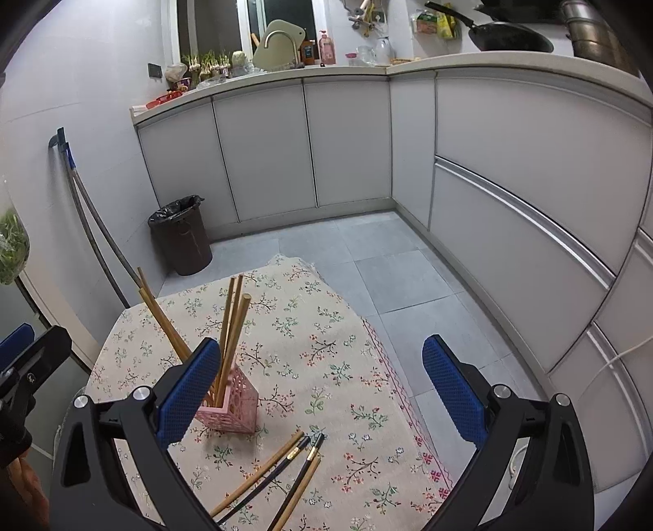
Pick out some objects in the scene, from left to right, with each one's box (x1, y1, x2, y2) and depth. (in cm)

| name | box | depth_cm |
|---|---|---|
| floral tablecloth | [87, 255, 452, 531] | 36.8 |
| brown trash can | [148, 195, 212, 276] | 90.6 |
| pink pen holder | [195, 360, 258, 434] | 25.1 |
| wooden chopstick | [210, 277, 235, 407] | 23.7 |
| wooden chopstick | [217, 294, 251, 407] | 22.0 |

